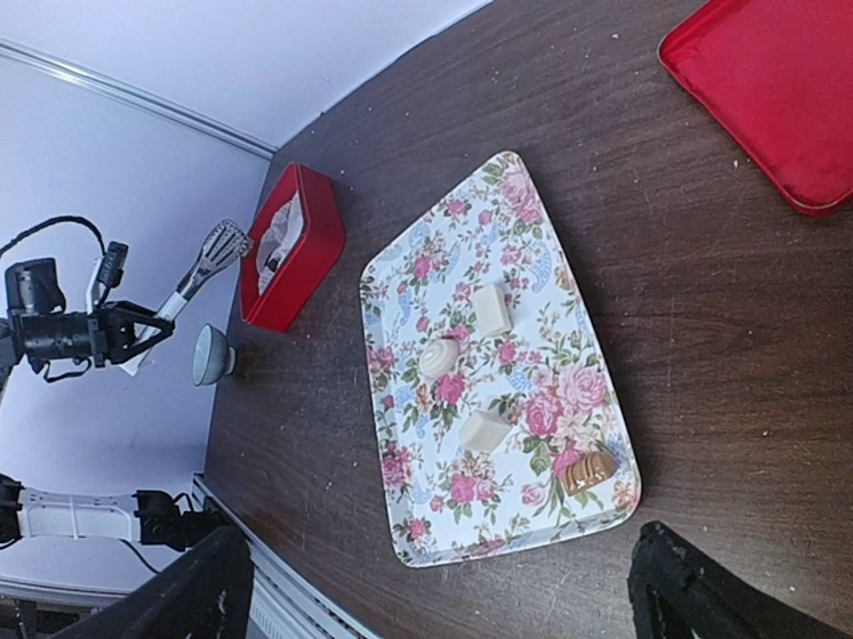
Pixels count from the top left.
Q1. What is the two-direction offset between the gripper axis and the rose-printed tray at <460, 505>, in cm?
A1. It's 1.8 cm right and 16.8 cm down.

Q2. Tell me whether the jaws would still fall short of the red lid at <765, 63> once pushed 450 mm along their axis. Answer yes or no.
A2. No.

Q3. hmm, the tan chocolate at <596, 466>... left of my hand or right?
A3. Right, that's it.

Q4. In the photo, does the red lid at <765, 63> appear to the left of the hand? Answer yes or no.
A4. No.

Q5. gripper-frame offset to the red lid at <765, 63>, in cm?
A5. You'd move 22.1 cm right, 15.8 cm up and 20.2 cm forward.

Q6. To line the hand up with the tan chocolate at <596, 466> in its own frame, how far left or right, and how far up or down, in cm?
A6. It's 8.9 cm right and 8.3 cm down.

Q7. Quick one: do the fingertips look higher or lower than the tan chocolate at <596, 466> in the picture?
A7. The fingertips are lower in the picture.

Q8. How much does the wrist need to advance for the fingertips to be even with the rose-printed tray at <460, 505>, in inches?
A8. 6.7 in forward.

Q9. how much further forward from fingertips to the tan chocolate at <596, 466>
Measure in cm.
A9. 11.7 cm in the pointing direction.

